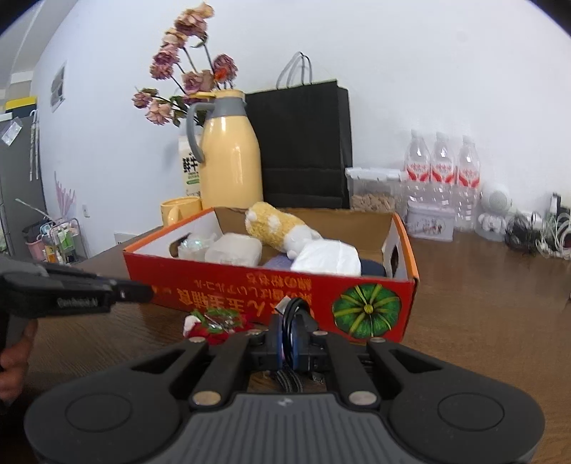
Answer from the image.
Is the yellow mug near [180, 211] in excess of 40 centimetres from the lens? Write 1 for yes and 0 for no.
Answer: 1
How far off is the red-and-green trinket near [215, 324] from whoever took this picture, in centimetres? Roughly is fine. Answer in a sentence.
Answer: The camera sees the red-and-green trinket near [215, 324] at a depth of 21 centimetres.
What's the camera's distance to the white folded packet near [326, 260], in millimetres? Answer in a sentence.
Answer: In this image, the depth of the white folded packet near [326, 260] is roughly 283 millimetres.
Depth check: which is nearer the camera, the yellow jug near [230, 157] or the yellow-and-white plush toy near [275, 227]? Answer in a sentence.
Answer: Comparing how far the yellow jug near [230, 157] and the yellow-and-white plush toy near [275, 227] are from the camera, the nearer is the yellow-and-white plush toy.
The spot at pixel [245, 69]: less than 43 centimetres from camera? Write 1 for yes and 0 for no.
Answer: 0
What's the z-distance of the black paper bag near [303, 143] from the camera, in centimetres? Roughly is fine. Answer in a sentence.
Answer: The estimated depth of the black paper bag near [303, 143] from the camera is 55 centimetres.
